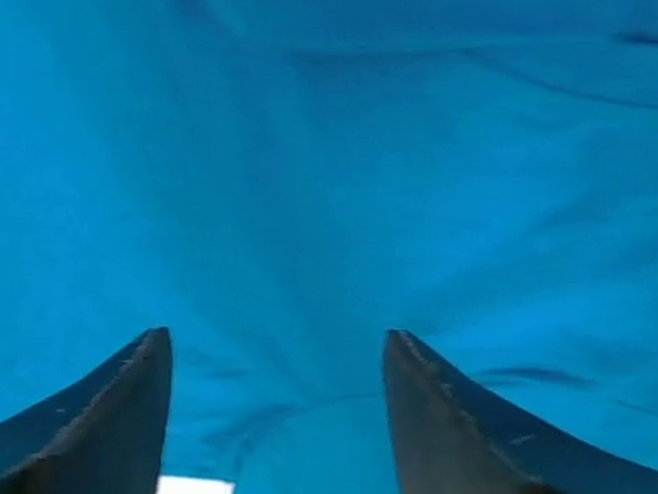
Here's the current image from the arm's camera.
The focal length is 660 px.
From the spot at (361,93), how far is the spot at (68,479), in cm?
18.3 centimeters
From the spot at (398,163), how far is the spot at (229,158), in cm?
6.5 centimeters
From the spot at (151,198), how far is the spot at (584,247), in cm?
16.8 centimeters
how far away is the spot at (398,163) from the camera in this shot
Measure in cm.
24.3 centimeters
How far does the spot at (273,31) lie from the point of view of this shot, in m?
0.231 meters
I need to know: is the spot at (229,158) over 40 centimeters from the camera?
no
